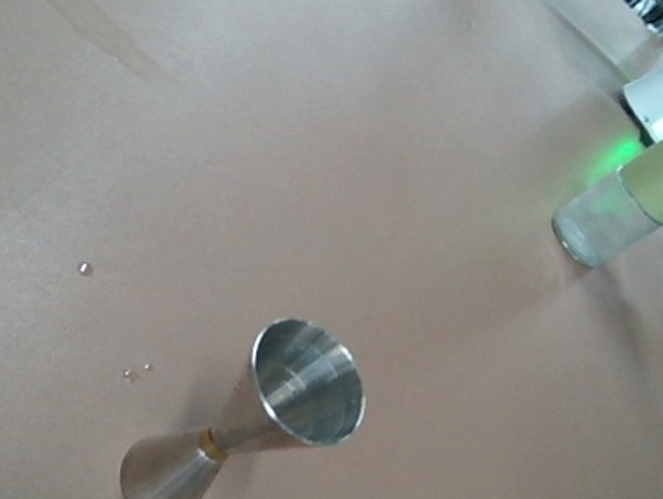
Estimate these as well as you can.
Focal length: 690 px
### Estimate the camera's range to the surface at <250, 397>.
Close to 23 cm.

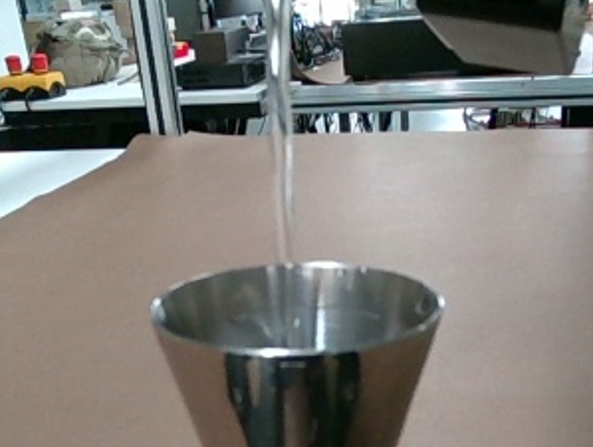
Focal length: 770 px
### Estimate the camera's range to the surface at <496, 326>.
Close to 50 cm.

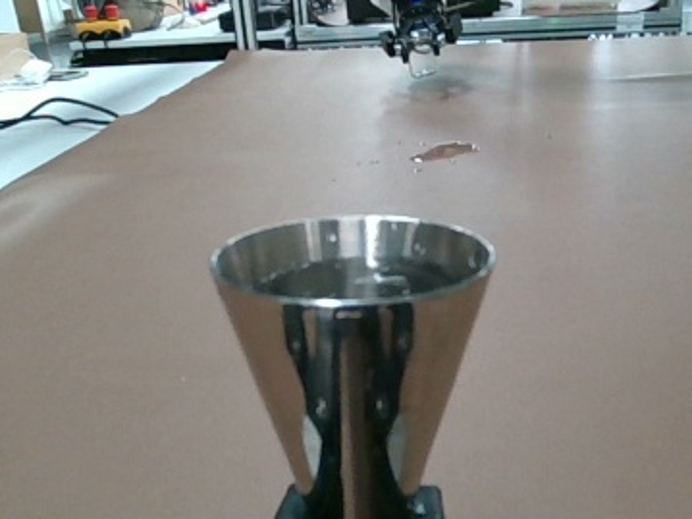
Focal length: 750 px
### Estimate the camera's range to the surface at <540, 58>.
Close to 147 cm.

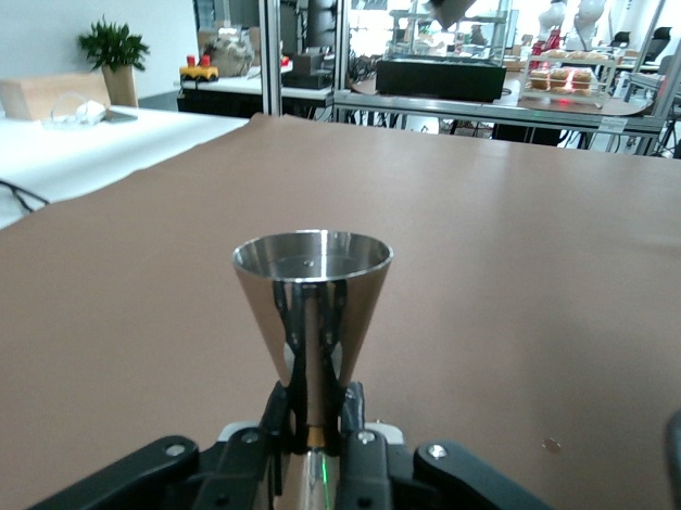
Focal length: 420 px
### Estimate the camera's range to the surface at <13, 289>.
Close to 41 cm.

